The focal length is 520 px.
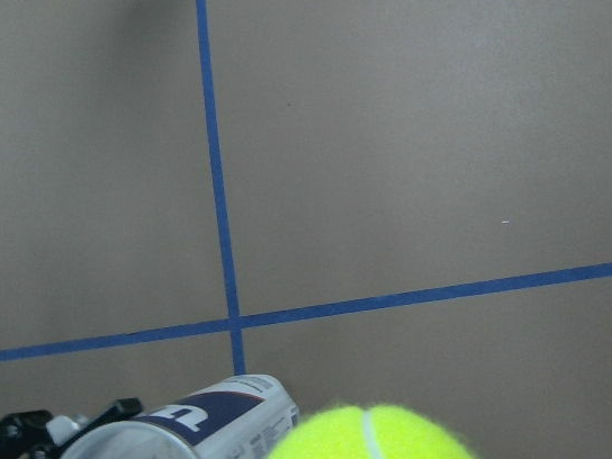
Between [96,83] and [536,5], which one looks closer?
[536,5]

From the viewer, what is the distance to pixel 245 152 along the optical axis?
46.7 centimetres

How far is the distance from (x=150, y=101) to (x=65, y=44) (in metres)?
0.120

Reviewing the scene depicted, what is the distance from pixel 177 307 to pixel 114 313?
60mm

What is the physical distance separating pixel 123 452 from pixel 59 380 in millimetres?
255

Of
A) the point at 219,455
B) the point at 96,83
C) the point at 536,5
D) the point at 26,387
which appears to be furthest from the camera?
the point at 96,83

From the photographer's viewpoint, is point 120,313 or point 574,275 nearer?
point 574,275

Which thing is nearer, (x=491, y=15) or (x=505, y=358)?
(x=505, y=358)

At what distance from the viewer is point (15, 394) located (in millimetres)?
472

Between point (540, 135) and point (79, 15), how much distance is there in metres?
0.460

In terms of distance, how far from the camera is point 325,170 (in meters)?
0.448

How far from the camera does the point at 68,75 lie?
1.712 ft

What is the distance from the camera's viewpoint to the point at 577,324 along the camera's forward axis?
0.385m

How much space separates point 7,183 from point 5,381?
0.613 feet

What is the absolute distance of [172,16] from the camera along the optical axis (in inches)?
20.03

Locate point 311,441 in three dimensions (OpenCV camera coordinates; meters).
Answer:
(0.001, 0.052, 0.128)

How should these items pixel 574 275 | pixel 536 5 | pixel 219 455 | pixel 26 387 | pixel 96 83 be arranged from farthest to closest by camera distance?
pixel 96 83
pixel 26 387
pixel 536 5
pixel 574 275
pixel 219 455

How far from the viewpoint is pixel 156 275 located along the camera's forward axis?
1.521 ft

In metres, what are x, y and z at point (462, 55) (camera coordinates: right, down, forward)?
(0.135, -0.150, 0.441)

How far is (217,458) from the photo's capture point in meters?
0.255

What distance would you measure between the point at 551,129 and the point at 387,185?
0.139 m

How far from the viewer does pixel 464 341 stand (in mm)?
400

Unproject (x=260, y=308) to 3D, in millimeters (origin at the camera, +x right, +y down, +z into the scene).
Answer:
(-38, 67, 439)
